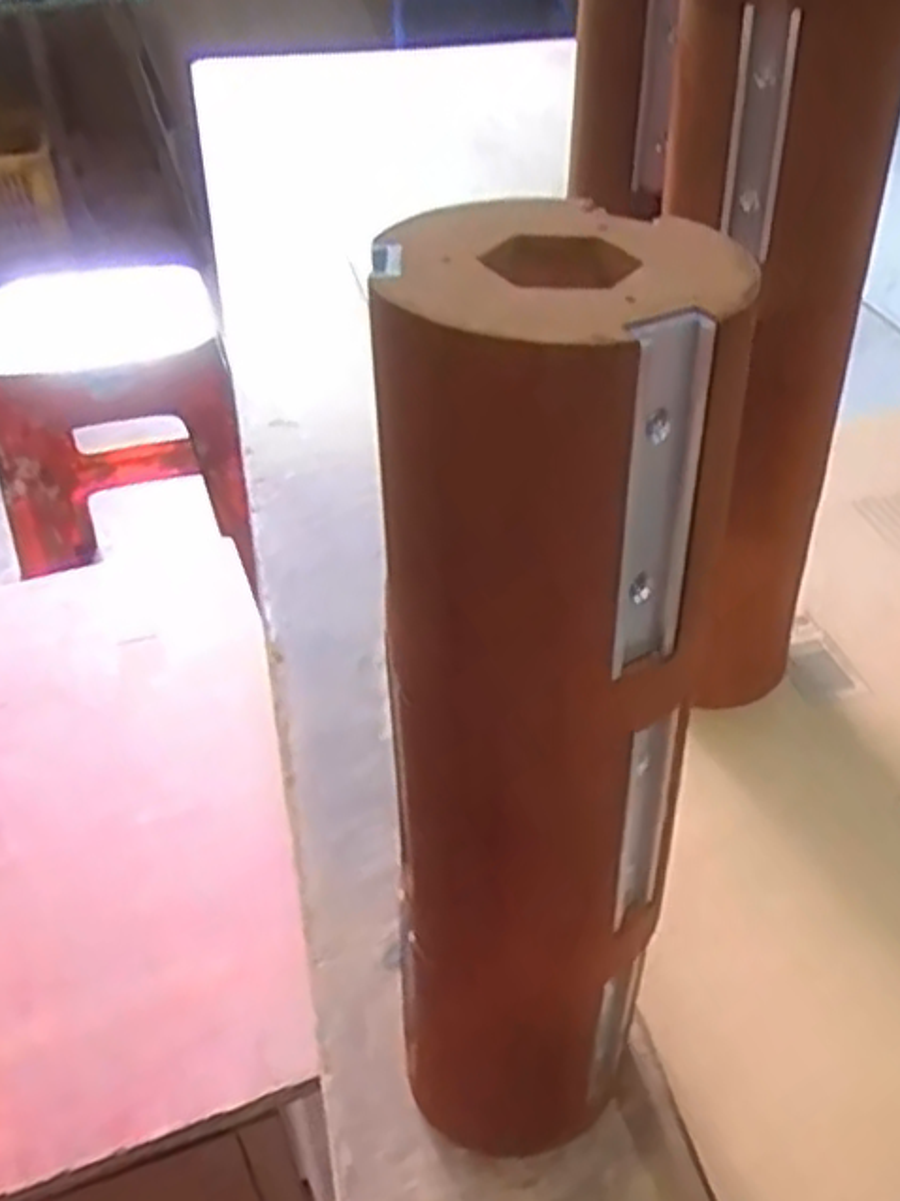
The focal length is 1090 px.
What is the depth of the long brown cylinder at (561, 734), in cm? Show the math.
Opposite edges: (561, 198), (561, 1143)
True size ≈ 26.2 cm
Apparent size = 1143 - 198 = 945 px
Distance from the camera = focal length * true size / apparent size = 1090 * 26.2 / 945 = 30.2 cm
